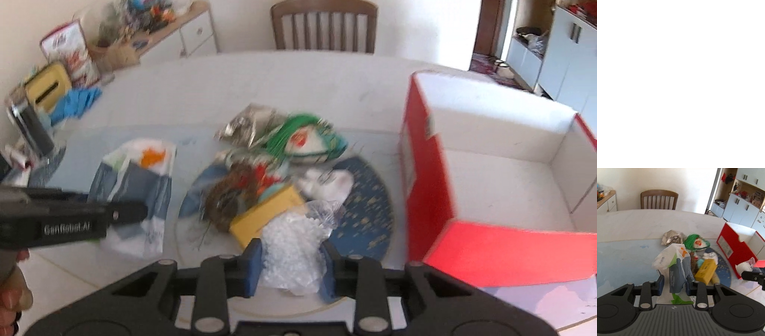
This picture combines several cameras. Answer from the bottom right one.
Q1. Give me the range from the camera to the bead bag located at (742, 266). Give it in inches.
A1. Roughly 6.8 in.

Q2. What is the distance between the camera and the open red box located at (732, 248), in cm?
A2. Roughly 32.9 cm.

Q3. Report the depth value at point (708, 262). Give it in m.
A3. Roughly 0.266 m.

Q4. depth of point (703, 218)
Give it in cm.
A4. Roughly 59.5 cm.

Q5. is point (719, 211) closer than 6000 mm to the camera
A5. Yes.

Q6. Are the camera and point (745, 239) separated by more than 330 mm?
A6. Yes.

